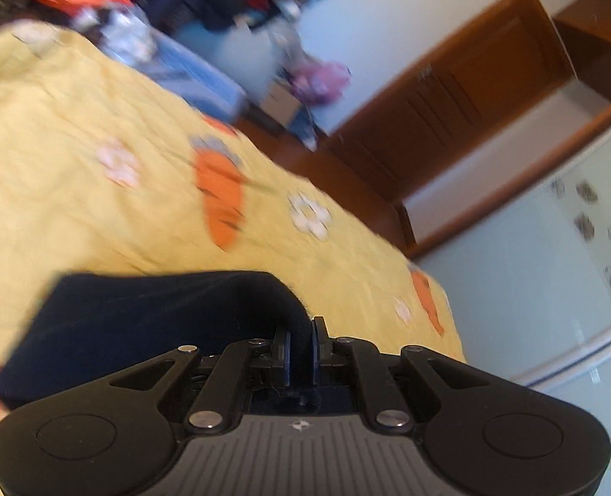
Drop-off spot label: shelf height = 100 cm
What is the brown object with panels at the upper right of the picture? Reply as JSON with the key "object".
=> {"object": "wooden cabinet door"}
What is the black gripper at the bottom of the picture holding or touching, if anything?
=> Dark navy fabric
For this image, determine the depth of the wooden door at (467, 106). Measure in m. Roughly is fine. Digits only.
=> 1.97
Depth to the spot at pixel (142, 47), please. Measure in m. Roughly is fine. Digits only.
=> 0.45
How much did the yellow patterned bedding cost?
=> Can't tell from the photo
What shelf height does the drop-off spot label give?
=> 100 cm
